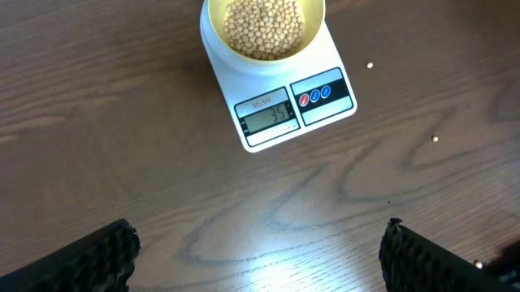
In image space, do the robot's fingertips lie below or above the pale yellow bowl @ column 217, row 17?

Below

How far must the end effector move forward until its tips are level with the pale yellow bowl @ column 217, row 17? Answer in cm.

24.2 centimeters

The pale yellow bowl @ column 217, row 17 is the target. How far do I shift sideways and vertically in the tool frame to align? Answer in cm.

4.8 centimeters to the left, 7.3 centimeters up

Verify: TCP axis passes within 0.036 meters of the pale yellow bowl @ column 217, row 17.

No

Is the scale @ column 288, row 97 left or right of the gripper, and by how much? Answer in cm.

3.2 centimeters to the right

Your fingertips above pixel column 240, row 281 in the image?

Yes

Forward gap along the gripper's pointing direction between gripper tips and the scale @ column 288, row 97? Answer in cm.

24.3 centimeters

